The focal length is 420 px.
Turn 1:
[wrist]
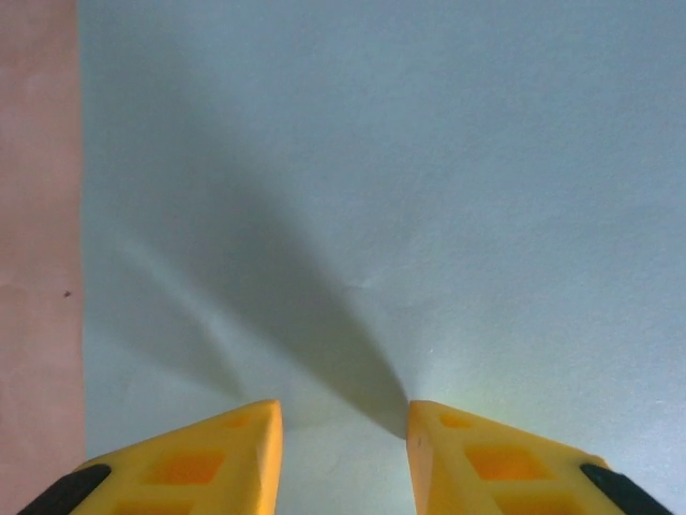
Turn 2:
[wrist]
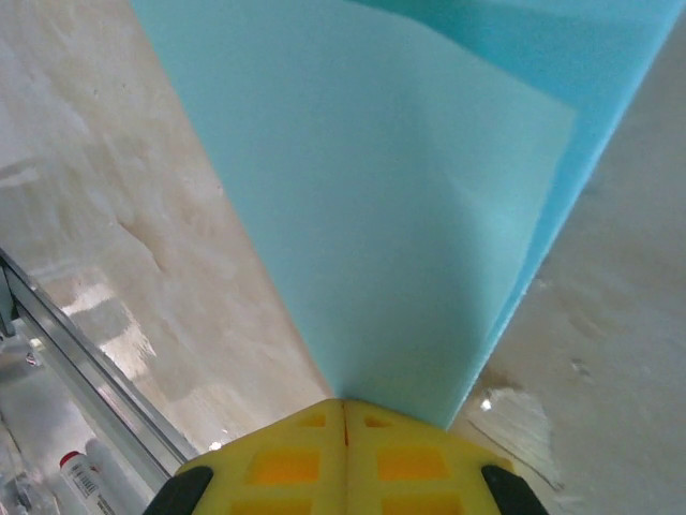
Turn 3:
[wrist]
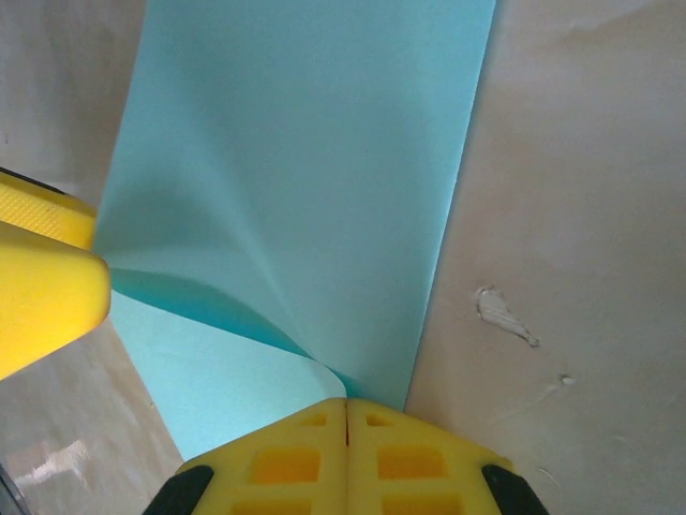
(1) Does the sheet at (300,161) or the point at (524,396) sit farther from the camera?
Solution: It would be the sheet at (300,161).
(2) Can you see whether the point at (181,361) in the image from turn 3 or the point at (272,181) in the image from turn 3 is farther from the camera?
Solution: The more distant is the point at (181,361) in the image from turn 3.
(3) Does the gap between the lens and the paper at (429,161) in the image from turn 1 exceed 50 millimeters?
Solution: yes
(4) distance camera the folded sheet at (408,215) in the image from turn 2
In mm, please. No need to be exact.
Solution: Estimated at 65 millimeters.
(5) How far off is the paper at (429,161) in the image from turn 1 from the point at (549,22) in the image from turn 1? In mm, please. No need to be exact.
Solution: It's about 29 millimeters.
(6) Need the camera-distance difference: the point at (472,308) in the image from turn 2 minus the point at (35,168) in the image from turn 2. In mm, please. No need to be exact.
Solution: I'd say -103 millimeters.
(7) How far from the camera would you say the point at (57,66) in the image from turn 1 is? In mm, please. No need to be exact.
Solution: Its depth is about 79 millimeters.
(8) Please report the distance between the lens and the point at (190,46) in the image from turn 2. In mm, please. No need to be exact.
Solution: It's about 83 millimeters away.
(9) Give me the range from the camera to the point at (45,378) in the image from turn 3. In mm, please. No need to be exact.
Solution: It's 201 millimeters away.
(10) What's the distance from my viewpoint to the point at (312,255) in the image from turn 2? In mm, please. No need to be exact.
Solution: 82 millimeters or so.
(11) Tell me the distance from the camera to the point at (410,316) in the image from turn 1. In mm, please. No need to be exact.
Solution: I'd say 86 millimeters.
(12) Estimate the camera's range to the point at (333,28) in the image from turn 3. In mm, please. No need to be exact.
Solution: I'd say 87 millimeters.
